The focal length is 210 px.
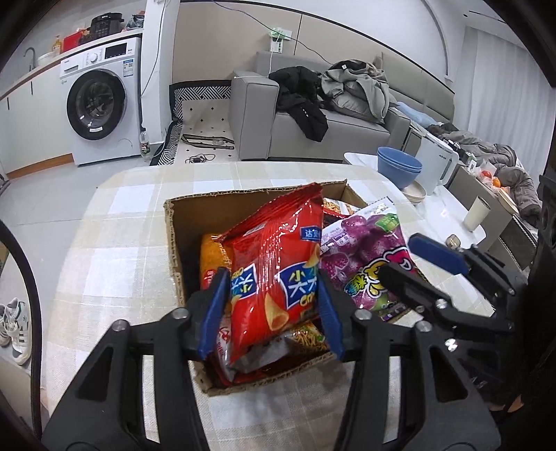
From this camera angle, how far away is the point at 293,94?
143.1 cm

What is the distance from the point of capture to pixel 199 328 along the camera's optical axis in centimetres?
7.3

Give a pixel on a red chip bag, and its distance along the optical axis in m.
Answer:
(278, 250), 0.127 m

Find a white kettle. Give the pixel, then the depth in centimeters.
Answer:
[434,167], 81.3 centimeters

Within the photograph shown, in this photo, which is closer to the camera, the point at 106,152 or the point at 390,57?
the point at 106,152

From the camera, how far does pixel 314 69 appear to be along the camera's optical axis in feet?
6.050

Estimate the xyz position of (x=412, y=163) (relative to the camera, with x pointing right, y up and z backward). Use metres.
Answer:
(0.613, 0.241, -0.775)

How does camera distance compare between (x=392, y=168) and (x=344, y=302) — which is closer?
(x=344, y=302)

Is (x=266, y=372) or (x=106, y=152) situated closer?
(x=266, y=372)

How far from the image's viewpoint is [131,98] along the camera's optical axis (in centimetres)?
118.3

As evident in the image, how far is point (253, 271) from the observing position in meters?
0.127

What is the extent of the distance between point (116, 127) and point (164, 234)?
163.6 centimetres

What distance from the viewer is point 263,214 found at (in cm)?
15.1

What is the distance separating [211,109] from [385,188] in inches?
81.24

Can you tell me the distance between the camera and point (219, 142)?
6.138 feet

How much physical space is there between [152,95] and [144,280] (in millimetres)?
1611

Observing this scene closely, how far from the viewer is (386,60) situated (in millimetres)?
1953

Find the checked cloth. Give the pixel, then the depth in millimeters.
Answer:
(122, 243), 305 millimeters

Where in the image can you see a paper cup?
(478, 217)

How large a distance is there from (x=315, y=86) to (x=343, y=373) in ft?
6.185

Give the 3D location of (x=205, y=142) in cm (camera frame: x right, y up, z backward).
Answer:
(-63.3, 71.5, -184.7)
